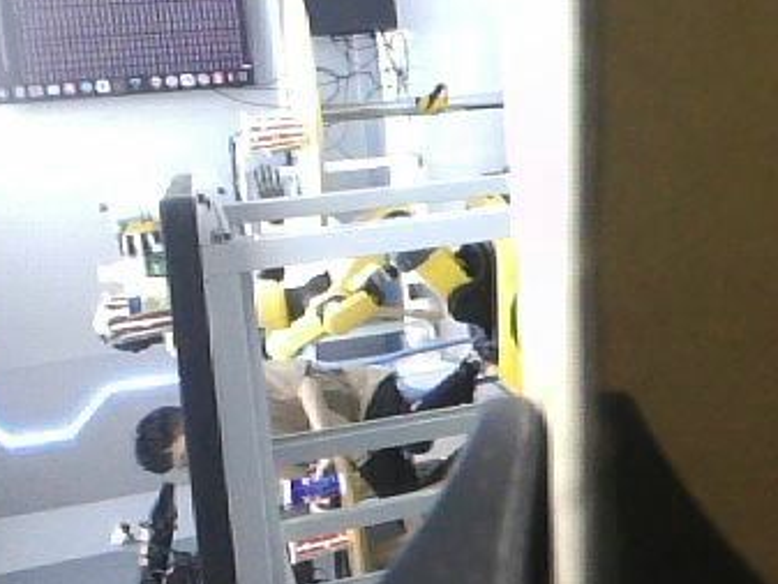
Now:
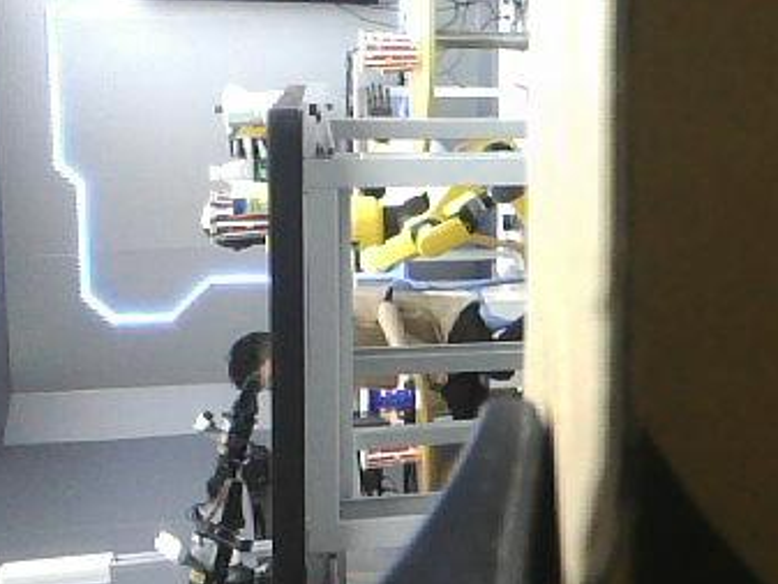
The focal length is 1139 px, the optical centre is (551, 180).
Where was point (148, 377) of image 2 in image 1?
[54, 497]
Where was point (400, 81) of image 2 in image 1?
[288, 161]
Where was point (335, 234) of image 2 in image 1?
[241, 320]
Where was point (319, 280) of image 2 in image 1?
[229, 370]
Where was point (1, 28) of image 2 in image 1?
out of view
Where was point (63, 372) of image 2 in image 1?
out of view
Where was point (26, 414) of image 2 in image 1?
out of view
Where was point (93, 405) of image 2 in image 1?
out of view
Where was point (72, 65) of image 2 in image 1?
out of view
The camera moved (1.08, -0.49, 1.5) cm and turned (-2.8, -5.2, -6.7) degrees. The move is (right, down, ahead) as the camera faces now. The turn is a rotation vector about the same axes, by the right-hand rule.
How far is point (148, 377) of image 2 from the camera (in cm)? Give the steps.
In image 1: (54, 497)
Lens distortion: small
With the camera's turn undone = (54, 497) rotated by (2.8, 5.2, 6.7) degrees = (149, 377)
Shift in x = 149 − 148 = 1 px, too small to triangulate
Depth ≈ 610.7 cm
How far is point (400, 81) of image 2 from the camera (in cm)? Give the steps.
In image 1: (288, 161)
Lens distortion: small
With the camera's turn undone = (288, 161) rotated by (2.8, 5.2, 6.7) degrees = (401, 82)
Shift in x = 401 − 400 = 1 px, too small to triangulate
Depth ≈ 591.4 cm
